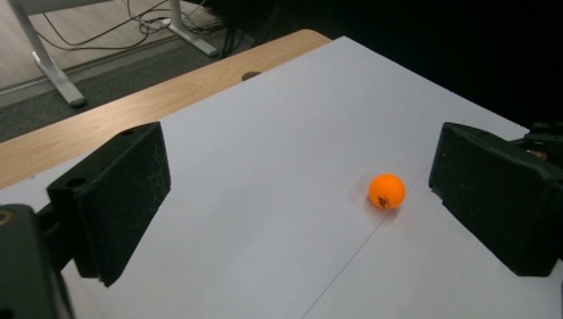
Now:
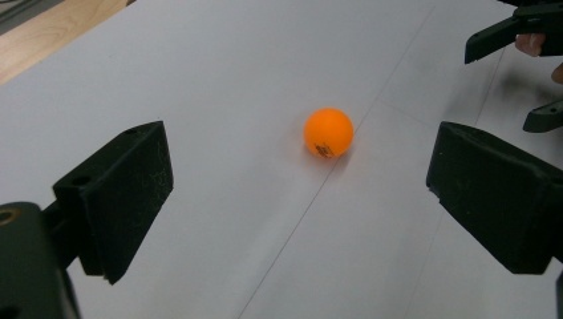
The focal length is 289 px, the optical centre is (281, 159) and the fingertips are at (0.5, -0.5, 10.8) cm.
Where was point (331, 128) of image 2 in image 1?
[391, 186]
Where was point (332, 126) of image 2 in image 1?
[392, 186]
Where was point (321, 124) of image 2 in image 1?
[384, 183]
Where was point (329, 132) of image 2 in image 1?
[389, 189]
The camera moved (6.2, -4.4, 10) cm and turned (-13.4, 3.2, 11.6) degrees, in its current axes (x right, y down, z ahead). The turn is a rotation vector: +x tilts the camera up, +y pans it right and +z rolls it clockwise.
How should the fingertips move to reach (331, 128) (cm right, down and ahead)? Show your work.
Match in image 1: (391, 186)
Lens distortion: small
With the camera's turn undone = (391, 186) rotated by (13.4, -3.2, -11.6) degrees = (371, 98)
Shift in x = 371 − 331 = 40 px
Pixels from centre = 371 − 281 = 90 px
Depth = (focal length × move right − pixels from centre × move ahead) ÷ shift = (289 × 6.2 − 90 × 10) ÷ 40 = (1791.8 − 900) ÷ 40 = 891.8 ÷ 40 = 22.3 cm
Right of the camera = (x − centre x) × depth ÷ focal length = (331 − 281) × 22.3 ÷ 289 = 3.9 cm
Down from the camera = (y − centre y) × depth ÷ focal length = (128 − 159) × 22.3 ÷ 289 = -2.4 cm
Offset = (right, down, depth) − fingertips = (3.9, -2.4, 22.3) − (0.5, -0.5, 10.8) = (3.4, -1.9, 11.5) cm
Would the fingertips close on that exact spot? no
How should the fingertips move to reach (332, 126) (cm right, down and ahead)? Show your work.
Match in image 1: (392, 186)
Lens distortion: small
With the camera's turn undone = (392, 186) rotated by (13.4, -3.2, -11.6) degrees = (372, 97)
Shift in x = 372 − 332 = 40 px
Pixels from centre = 372 − 281 = 91 px
Depth = (focal length × move right − pixels from centre × move ahead) ÷ shift = (289 × 6.2 − 91 × 10) ÷ 40 = (1791.8 − 910) ÷ 40 = 881.8 ÷ 40 = 22.0 cm
Right of the camera = (x − centre x) × depth ÷ focal length = (332 − 281) × 22.0 ÷ 289 = 3.9 cm
Down from the camera = (y − centre y) × depth ÷ focal length = (126 − 159) × 22.0 ÷ 289 = -2.5 cm
Offset = (right, down, depth) − fingertips = (3.9, -2.5, 22.0) − (0.5, -0.5, 10.8) = (3.4, -2.0, 11.2) cm
Would the fingertips close on that exact spot? no
